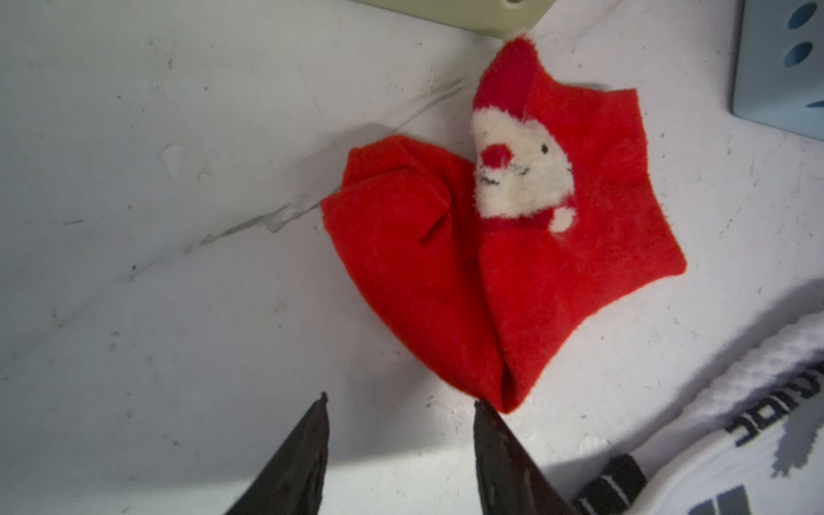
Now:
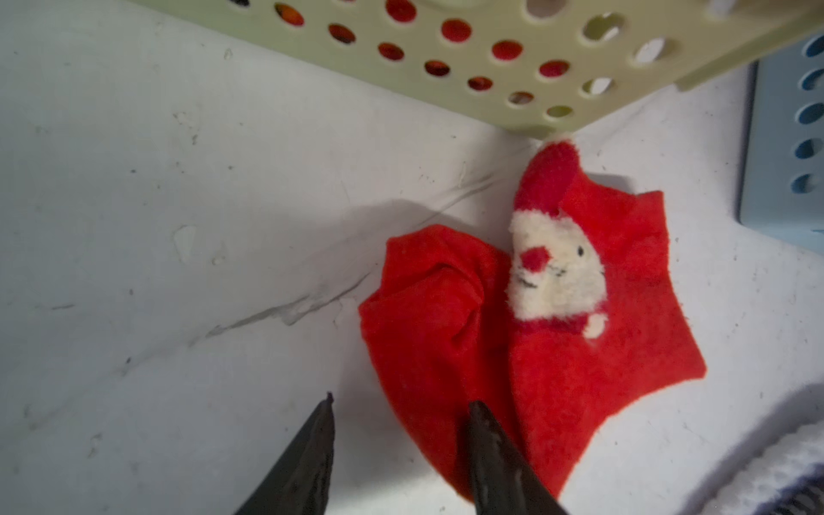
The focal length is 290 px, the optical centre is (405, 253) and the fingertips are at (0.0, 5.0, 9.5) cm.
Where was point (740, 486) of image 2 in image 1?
[734, 374]
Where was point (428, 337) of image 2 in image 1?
[394, 237]
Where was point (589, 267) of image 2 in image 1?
[554, 164]
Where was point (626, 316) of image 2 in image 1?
[598, 214]
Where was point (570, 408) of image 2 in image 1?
[543, 303]
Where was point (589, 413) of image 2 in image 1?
[564, 308]
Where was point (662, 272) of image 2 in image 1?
[641, 175]
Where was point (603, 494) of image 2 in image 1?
[590, 385]
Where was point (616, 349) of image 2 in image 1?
[587, 245]
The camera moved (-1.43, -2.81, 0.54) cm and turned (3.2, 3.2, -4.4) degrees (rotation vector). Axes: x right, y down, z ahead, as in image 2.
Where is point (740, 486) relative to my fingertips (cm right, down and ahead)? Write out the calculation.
In image 1: (734, 374)
Lens distortion: small, but non-square pixels can throw off triangulation
Depth by eye ~ 12.9 cm
Right of the camera ~ 15.0 cm
Down from the camera ~ 9.7 cm
From the fingertips = (right, down, depth) - fingertips = (15.0, 9.7, 12.9) - (0.0, 5.0, 9.5) = (15.0, 4.7, 3.4) cm
Between the fingers? no
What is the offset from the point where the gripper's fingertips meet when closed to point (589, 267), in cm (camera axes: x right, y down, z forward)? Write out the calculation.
In image 1: (554, 164)
Lens distortion: small
Without the rotation = (554, 164) rotated by (-3.2, -3.2, 4.4) degrees = (538, 194)
Shift in y = 194 - 267 = -73 px
Pixels from centre = 194 - 253 = -59 px
Depth = (focal length * move down - pixels from centre * move ahead) / shift = (290 * (-2.81) - (-59) * 0.54) / (-73) = (-814.9 - (-31.86)) / (-73) = -783.04 / (-73) = 10.7 cm
Right of the camera = (x - centre x) * depth / focal length = (589 - 405) * 10.7 / 290 = 6.8 cm
Down from the camera = (y - centre y) * depth / focal length = (267 - 253) * 10.7 / 290 = 0.5 cm
From the fingertips = (right, down, depth) - fingertips = (6.8, 0.5, 10.7) - (0.0, 5.0, 9.5) = (6.8, -4.5, 1.2) cm
Between the fingers? no
